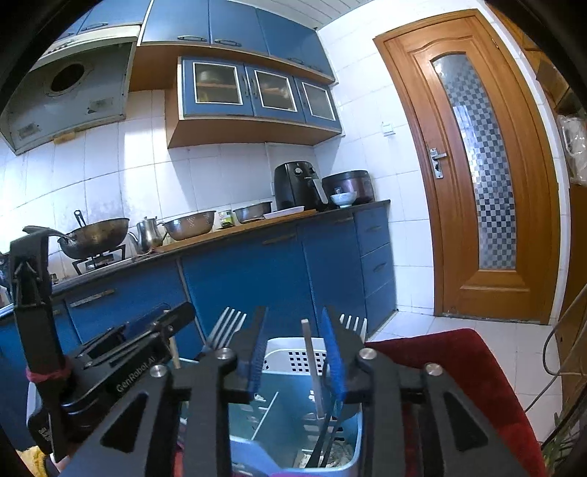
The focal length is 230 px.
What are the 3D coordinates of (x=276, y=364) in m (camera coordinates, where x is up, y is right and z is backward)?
(-0.158, -0.025, -0.299)

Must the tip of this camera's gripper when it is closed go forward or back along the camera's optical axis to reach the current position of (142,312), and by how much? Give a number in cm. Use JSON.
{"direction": "forward", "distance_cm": 38.1}

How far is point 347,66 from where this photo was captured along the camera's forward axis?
1.184 metres

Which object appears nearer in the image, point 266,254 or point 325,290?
point 266,254

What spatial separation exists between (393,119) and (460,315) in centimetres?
131.7

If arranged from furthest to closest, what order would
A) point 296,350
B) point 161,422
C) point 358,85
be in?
1. point 358,85
2. point 296,350
3. point 161,422

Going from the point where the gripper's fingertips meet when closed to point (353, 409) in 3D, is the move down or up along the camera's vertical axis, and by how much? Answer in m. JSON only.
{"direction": "down", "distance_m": 0.062}

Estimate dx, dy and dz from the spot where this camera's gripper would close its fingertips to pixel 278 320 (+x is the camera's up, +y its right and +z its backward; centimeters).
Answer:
(-20.8, -6.0, -68.9)

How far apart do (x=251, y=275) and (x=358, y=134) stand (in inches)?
48.38

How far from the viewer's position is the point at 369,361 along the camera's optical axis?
0.241 feet

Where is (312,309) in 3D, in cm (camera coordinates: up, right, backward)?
(-23.1, 7.8, -93.3)

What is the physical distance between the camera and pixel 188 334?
596mm

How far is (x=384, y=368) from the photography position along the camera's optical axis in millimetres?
69

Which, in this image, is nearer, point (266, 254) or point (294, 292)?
point (266, 254)

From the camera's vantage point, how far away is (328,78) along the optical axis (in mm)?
1232

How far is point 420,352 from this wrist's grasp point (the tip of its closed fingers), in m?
0.295

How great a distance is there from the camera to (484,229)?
0.922 m

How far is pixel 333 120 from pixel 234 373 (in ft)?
5.400

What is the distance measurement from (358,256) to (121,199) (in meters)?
1.248

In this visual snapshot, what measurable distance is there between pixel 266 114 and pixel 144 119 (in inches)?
26.90

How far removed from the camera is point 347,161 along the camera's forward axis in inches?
58.82

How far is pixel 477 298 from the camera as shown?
1.018 metres

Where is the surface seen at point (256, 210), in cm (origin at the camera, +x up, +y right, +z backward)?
(22.0, -18.3, -107.3)

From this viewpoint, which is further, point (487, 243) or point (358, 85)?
point (358, 85)

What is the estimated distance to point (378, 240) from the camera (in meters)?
1.294

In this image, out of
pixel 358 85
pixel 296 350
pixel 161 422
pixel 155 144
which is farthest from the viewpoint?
pixel 358 85

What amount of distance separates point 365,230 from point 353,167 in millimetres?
559
